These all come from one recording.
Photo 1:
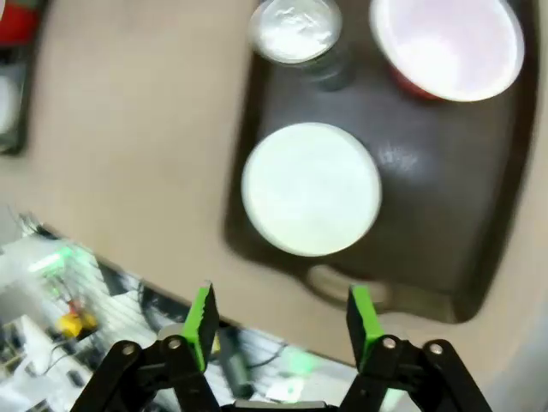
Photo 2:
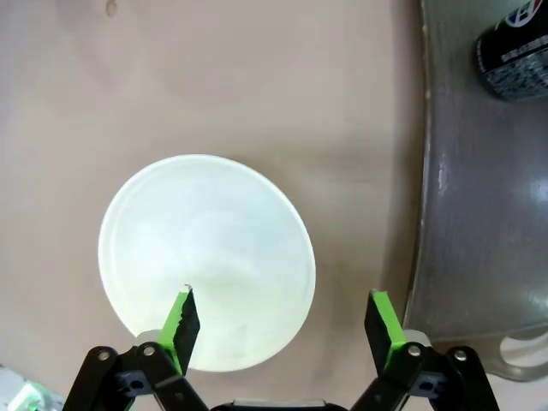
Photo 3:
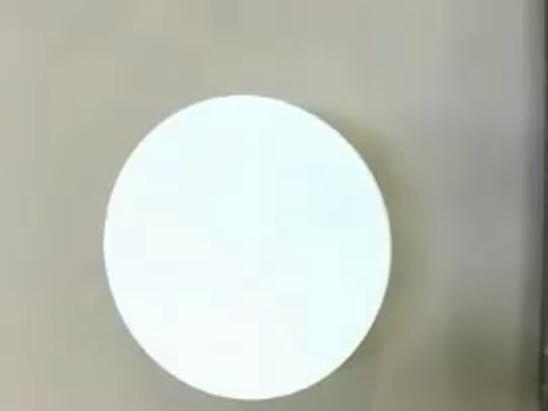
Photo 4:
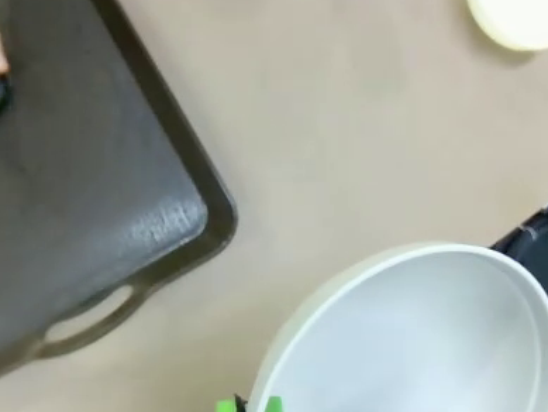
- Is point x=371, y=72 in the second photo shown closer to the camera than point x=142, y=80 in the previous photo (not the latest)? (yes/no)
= Yes.
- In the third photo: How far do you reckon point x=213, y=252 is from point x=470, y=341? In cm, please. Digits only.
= 11.2
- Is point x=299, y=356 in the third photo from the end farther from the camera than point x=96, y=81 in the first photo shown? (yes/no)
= No.
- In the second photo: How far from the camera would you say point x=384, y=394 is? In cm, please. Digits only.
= 7.1
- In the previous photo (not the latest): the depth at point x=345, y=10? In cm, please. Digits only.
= 30.3
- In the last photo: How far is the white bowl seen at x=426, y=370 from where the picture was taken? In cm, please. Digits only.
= 16.7
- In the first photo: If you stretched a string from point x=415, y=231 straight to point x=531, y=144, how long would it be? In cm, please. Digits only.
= 14.9
